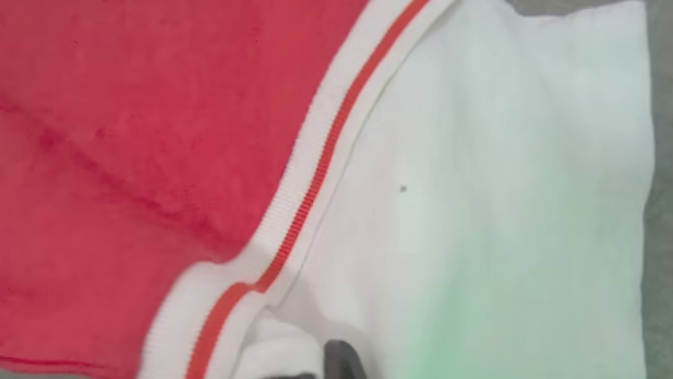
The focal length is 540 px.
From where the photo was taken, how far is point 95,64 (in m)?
0.186

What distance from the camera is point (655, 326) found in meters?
0.143

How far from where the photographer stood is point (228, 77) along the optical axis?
0.177 m

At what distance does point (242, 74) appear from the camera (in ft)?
0.576

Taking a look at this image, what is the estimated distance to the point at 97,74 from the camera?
185 millimetres

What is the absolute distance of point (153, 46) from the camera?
190 mm

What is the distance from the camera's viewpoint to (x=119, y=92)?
18.1 centimetres
